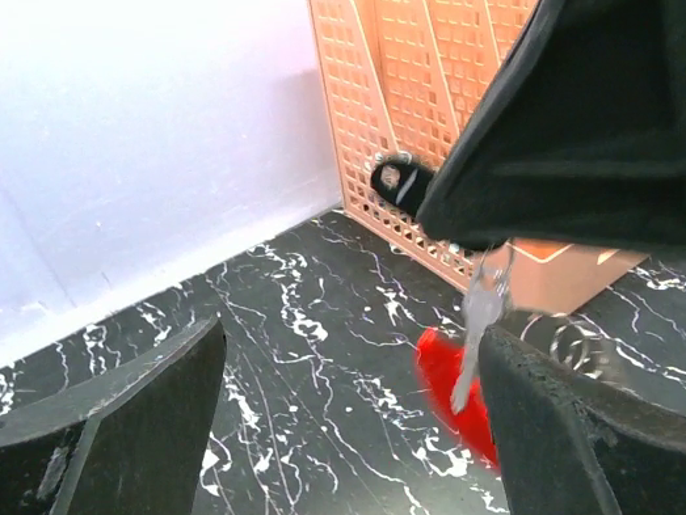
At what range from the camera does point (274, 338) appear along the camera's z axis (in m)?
0.518

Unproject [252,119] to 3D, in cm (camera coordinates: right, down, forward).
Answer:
(-10.8, -16.5, 62.6)

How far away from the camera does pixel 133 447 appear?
90 millimetres

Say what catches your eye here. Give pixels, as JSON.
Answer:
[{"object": "keyring", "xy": [457, 388]}]

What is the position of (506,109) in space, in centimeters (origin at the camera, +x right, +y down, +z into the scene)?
(3.9, -3.6, 12.4)

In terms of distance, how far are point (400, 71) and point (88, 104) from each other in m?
0.335

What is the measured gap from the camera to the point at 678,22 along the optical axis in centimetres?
8.8

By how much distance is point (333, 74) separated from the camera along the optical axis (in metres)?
0.564

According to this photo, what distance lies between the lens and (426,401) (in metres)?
0.426

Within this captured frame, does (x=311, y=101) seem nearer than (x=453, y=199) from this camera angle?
No

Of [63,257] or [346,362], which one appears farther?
[63,257]

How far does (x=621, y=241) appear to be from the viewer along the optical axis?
0.126 metres

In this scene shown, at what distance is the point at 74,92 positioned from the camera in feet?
1.695

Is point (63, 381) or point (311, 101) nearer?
point (63, 381)

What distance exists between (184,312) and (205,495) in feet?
0.762

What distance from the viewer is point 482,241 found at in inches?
6.17

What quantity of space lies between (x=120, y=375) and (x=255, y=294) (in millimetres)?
482

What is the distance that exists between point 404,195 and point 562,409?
9.4 centimetres
